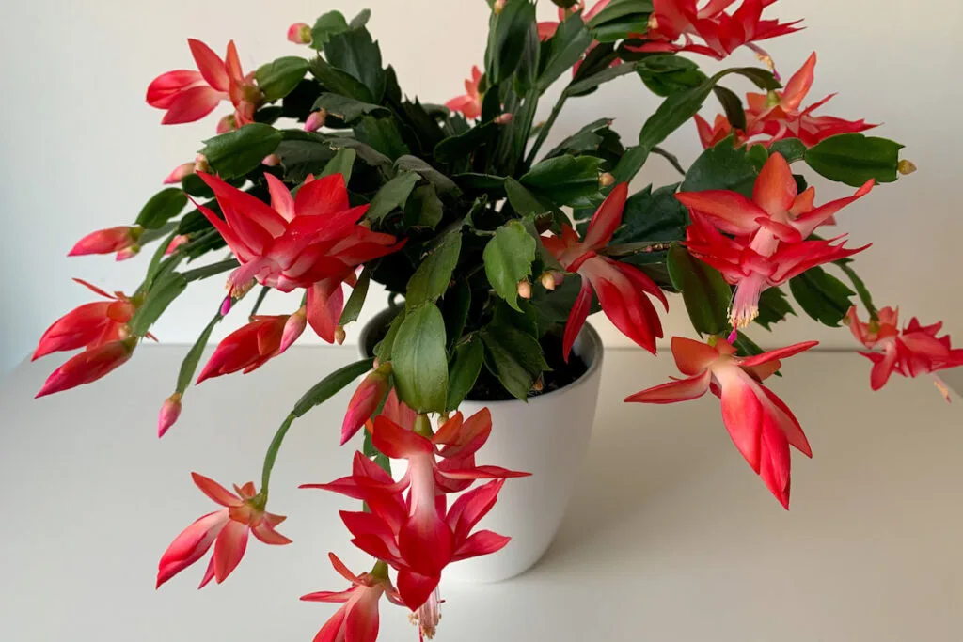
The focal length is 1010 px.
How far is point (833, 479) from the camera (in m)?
0.64
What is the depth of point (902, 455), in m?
0.66
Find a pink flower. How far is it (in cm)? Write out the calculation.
Location: (423, 507)
Endpoints: (402, 599), (459, 414)
Apparent size = √((459 - 402)² + (599 - 414)²) = 194 px
Actual size ≈ 7.3 cm
Distance from the camera = focal length · actual size / apparent size = 1010 · 7.3 / 194 = 38.0 cm
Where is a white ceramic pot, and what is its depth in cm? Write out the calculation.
Location: (532, 452)
Endpoints: (502, 579), (587, 325)
Apparent size = √((587 - 502)² + (579 - 325)²) = 268 px
Actual size ≈ 14.0 cm
Distance from the camera = focal length · actual size / apparent size = 1010 · 14.0 / 268 = 52.8 cm
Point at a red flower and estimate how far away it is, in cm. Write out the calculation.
Location: (763, 233)
Endpoints: (695, 254), (871, 189)
Apparent size = √((871 - 695)² + (254 - 189)²) = 188 px
Actual size ≈ 7.4 cm
Distance from the camera = focal length · actual size / apparent size = 1010 · 7.4 / 188 = 39.8 cm
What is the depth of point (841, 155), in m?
0.45
